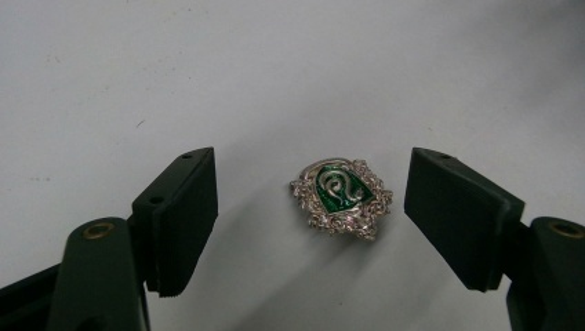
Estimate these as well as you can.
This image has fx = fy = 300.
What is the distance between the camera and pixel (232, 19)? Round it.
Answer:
16 centimetres
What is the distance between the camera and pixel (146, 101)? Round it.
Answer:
13 centimetres
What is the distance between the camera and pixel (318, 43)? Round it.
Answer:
15 centimetres
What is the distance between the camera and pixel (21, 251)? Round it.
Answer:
10 centimetres
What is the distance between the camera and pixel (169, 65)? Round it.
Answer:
14 centimetres
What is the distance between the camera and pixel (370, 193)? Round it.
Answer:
11 centimetres
